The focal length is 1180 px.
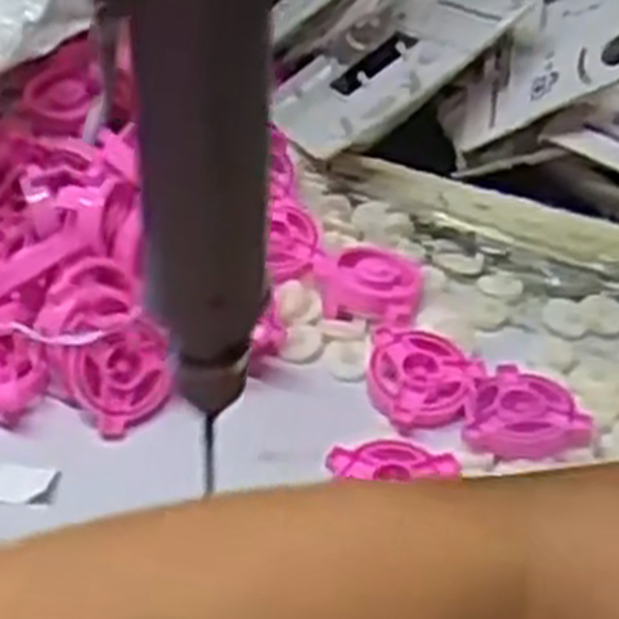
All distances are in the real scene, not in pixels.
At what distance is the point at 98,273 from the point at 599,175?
0.930 ft

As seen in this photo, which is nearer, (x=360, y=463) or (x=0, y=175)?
(x=360, y=463)

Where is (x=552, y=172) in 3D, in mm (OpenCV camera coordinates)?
(134, -77, 669)

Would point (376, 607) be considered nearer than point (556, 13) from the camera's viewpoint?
Yes

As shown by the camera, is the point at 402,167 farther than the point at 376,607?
Yes

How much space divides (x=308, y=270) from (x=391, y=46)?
0.186 metres

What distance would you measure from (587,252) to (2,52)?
0.323 meters

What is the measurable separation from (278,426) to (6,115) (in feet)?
0.882

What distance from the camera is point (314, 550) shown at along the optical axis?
28.2 cm

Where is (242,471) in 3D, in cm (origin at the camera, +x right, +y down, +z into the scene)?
(-3.1, 7.3, 53.6)

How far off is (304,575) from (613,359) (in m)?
0.347

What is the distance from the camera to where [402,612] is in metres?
0.276

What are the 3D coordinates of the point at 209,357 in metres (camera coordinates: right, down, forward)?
(-0.027, 0.013, 0.318)

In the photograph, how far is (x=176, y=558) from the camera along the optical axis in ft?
0.935

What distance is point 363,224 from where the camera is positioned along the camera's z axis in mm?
653

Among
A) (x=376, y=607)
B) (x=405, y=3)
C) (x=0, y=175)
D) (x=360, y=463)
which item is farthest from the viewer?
(x=405, y=3)

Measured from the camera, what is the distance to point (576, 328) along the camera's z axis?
607 mm

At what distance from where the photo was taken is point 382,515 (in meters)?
0.287

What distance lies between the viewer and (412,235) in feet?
2.139

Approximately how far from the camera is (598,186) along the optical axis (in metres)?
0.670

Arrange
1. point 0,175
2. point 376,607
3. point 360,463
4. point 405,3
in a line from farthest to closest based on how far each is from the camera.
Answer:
point 405,3 > point 0,175 > point 360,463 > point 376,607

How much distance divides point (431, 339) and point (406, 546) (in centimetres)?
30.1

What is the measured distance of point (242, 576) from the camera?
0.279 m
